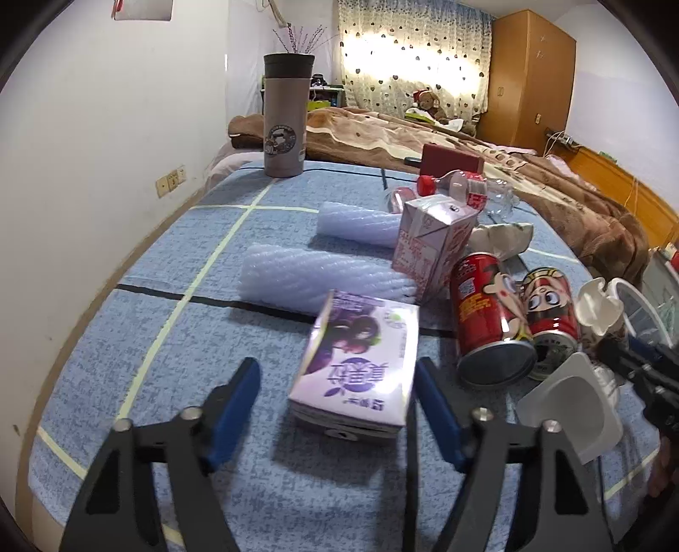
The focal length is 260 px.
If I drew a straight line from the grey tumbler at (286, 114) to the purple drink carton at (357, 366), how long would it be in inches? Answer in JSON.
Answer: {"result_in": 13.7}
Can you tell if the spot at pixel (458, 114) is closer to the camera than the purple drink carton at (357, 366)? Answer in JSON.
Answer: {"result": false}
What is the true 3D distance from the spot at pixel (458, 114) to the blue-clothed bench at (170, 340) in inches? Answer in JSON.
Answer: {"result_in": 112.4}
